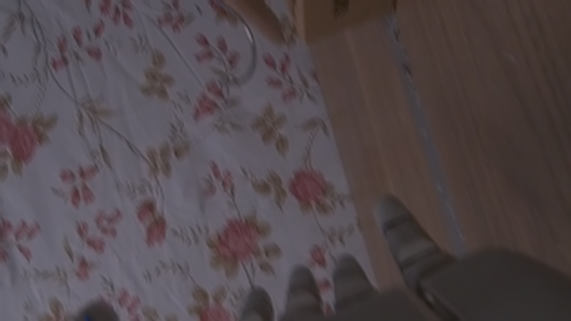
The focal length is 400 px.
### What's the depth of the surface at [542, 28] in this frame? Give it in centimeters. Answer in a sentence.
It's roughly 18.4 cm from the lens.

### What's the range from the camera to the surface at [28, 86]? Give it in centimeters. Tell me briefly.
Somewhere near 58.5 cm.

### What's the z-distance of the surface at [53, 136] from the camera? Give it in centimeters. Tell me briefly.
Maybe 57.0 cm.

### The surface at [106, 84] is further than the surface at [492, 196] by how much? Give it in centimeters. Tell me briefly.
Close to 34.5 cm.

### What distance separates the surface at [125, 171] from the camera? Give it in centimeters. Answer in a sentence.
The camera is 56.4 cm from the surface at [125, 171].

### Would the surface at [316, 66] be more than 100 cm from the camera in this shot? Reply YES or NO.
NO

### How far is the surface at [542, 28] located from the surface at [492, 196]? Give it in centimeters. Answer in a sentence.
The distance is about 9.2 cm.

